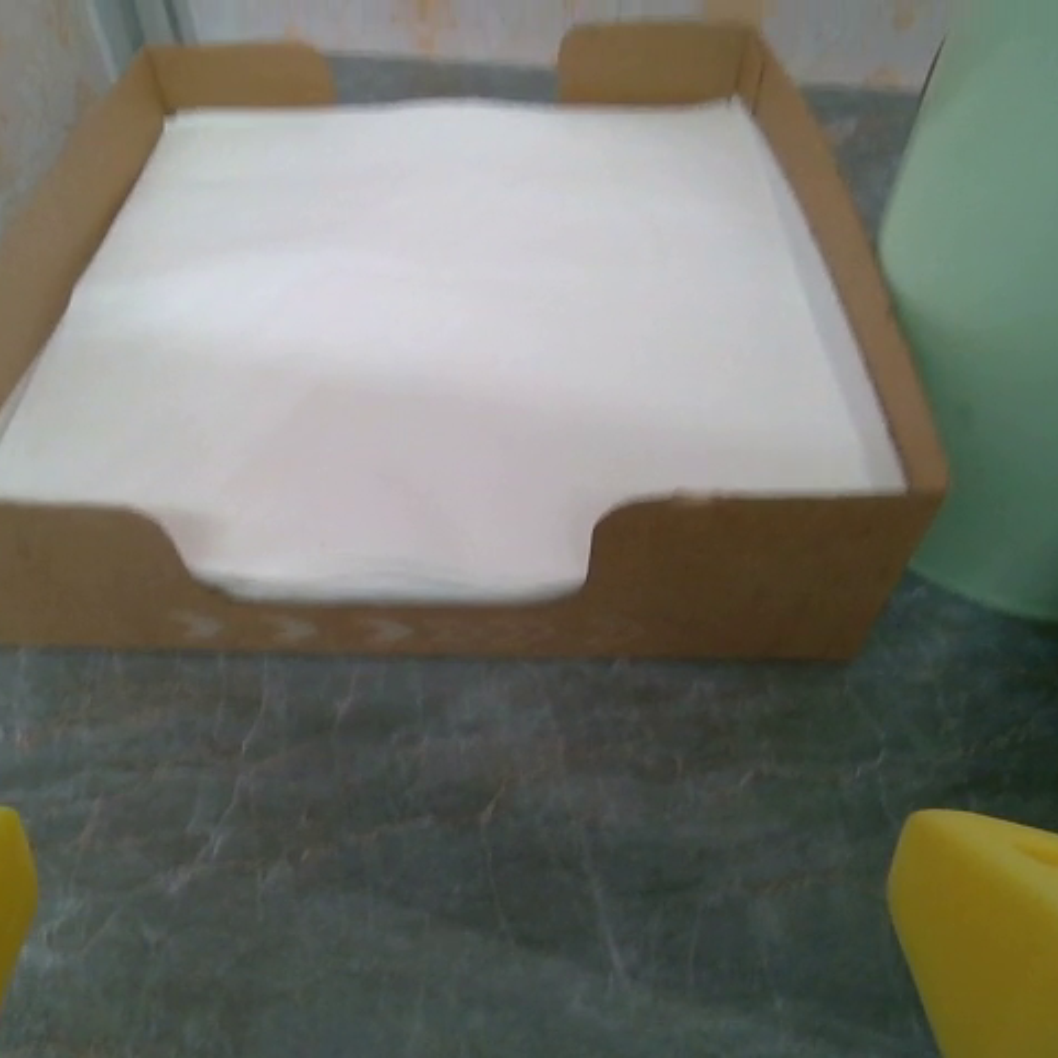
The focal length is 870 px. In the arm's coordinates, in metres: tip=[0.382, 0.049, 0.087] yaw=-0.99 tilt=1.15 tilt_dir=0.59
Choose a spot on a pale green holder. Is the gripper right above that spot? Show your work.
Pale green holder: at (1045, 309)
Spot straight below the gripper: (472, 1011)
Gap right in the image ≈ 0.107 m
Gap up in the image ≈ 0.099 m
Image right, in the arm's axes = (cos(yaw), sin(yaw)) = (cos(-0.99), sin(-0.99)) = (0.549, -0.836)
Image up, in the arm's axes = (-sin(yaw), cos(yaw)) = (0.836, 0.549)
Move = gap right × image right + gap up × image up = 0.107 × (0.549, -0.836) + 0.099 × (0.836, 0.549) = (0.142, -0.035) m
New position = tip + move = (0.382, 0.049) + (0.142, -0.035) = (0.524, 0.014) m
Length of the move = √(0.142² + (-0.035)²) = 0.146 m
Lined up (within 0.02 m)? 0.146 ≥ 0.02, so no
